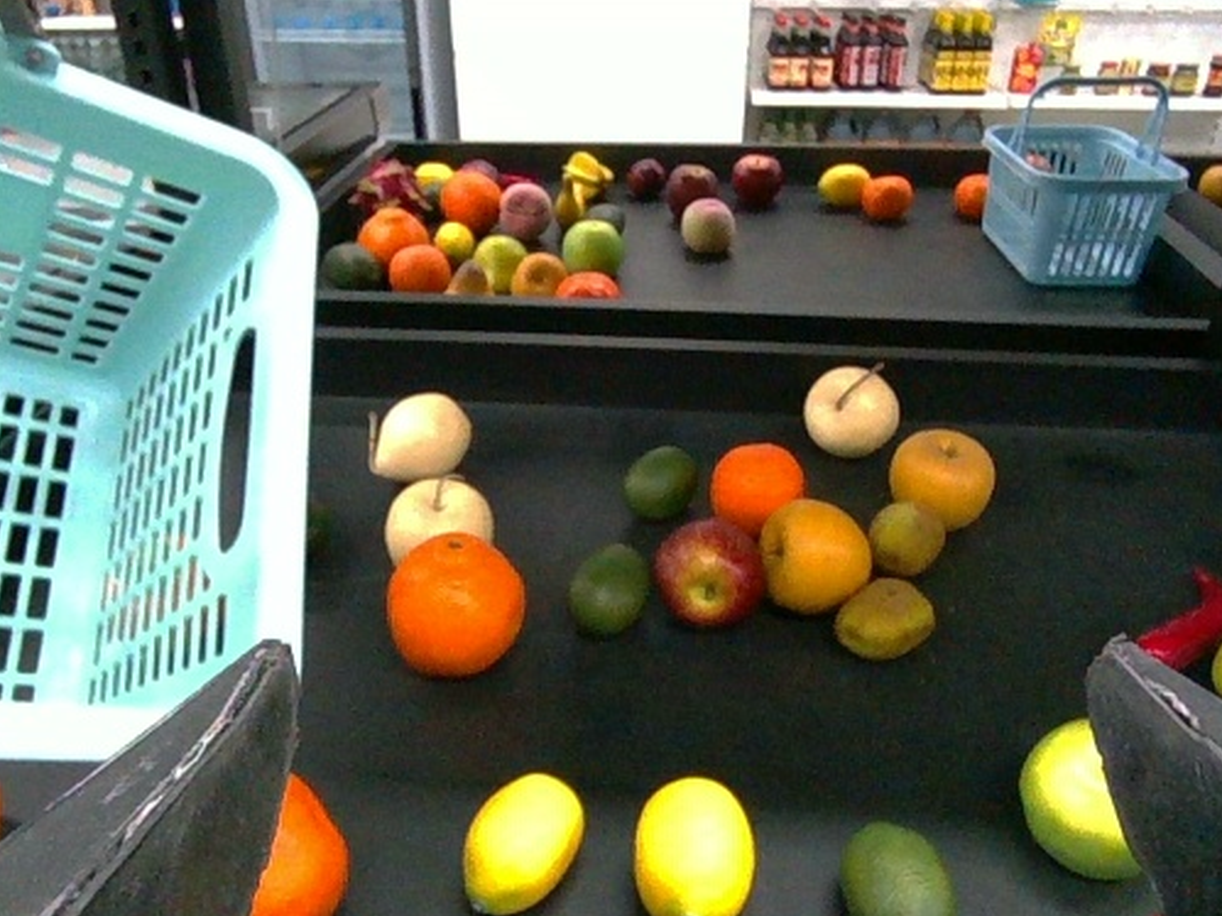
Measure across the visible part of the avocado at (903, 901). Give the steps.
Real size ~ 5.7 cm
Edges: (843, 901), (956, 901)
Size in pixels = 956 - 843 = 113 px
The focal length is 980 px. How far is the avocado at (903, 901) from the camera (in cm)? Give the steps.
Depth = focal length * real size / size in pixels = 980 * 5.7 / 113 = 49.4 cm
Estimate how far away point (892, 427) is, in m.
0.960
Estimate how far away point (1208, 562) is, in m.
0.807
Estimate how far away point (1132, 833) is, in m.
0.092
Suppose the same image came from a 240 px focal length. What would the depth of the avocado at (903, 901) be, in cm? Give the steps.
Depth = focal length * real size / size in pixels = 240 * 5.7 / 113 = 12.1 cm
